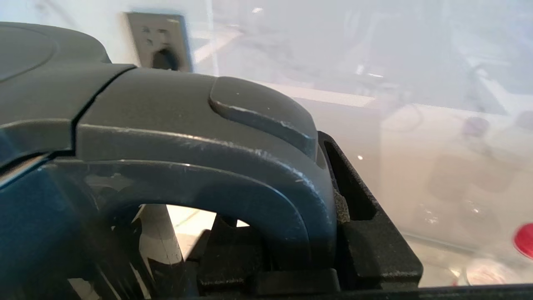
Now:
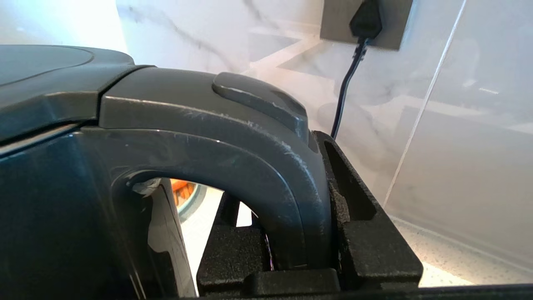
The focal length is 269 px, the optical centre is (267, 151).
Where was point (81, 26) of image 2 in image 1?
out of view
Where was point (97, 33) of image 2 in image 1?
out of view
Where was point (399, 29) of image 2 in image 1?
[173, 60]
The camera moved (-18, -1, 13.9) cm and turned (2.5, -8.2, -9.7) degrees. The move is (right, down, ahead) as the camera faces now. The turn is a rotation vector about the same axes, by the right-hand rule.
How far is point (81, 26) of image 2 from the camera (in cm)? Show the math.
Same point in image 1: out of view, so can't triangulate
Depth by eye ≈ 39.8 cm
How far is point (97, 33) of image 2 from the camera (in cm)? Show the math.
Same point in image 1: out of view, so can't triangulate
Depth by eye ≈ 41.9 cm
